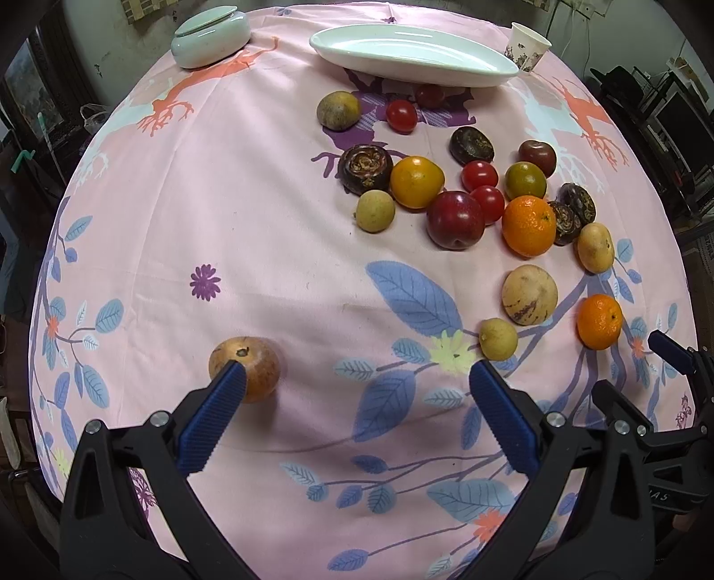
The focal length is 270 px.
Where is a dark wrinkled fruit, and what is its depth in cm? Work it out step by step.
Position in the image: (365, 166)
Endpoints: (337, 174), (392, 163)
Size in the image = √((392 - 337)² + (174 - 163)²) = 56 px
Real size ≈ 4.1 cm
Distance = focal length × real size / size in the image = 270 × 4.1 / 56 = 19.8 cm
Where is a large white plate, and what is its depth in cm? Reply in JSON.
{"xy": [392, 51], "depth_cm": 27.9}
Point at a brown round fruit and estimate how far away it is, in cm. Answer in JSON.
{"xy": [254, 353], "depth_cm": 14.0}
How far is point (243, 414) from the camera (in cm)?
14.9
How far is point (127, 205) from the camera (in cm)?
19.4
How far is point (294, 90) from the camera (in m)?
0.243
